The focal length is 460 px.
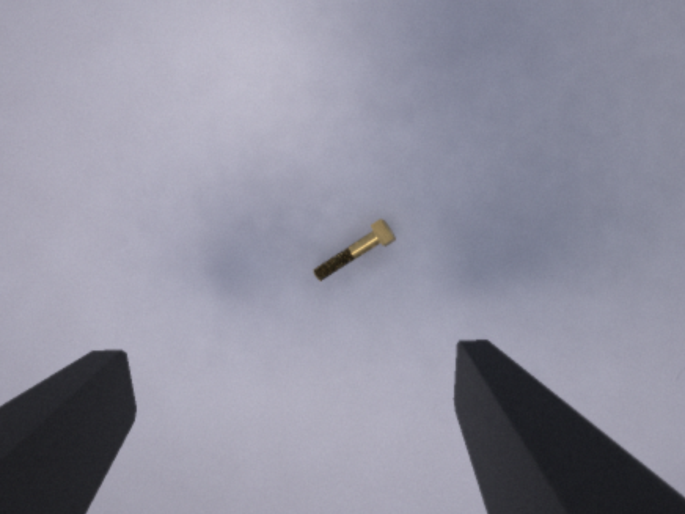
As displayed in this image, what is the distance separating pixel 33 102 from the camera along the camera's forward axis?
0.114 meters

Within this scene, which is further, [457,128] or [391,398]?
[391,398]

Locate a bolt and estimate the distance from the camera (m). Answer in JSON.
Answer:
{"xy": [357, 249], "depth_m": 0.120}

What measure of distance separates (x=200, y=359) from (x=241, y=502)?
0.057 meters

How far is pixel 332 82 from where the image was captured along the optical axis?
4.33 inches

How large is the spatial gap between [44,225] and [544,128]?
132mm

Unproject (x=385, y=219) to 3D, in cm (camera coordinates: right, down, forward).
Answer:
(1.2, -1.0, 12.2)

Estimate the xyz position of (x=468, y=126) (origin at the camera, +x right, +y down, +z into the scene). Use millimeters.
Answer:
(31, -32, 113)

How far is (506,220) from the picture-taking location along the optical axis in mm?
121

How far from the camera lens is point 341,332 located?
0.135 meters

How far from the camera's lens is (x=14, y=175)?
0.121 metres

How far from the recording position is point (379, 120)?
0.370 ft

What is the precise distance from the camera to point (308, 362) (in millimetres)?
139

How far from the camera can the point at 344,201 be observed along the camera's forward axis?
0.396 ft

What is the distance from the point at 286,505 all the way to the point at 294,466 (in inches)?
0.68

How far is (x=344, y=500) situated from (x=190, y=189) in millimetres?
114

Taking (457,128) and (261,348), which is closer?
(457,128)
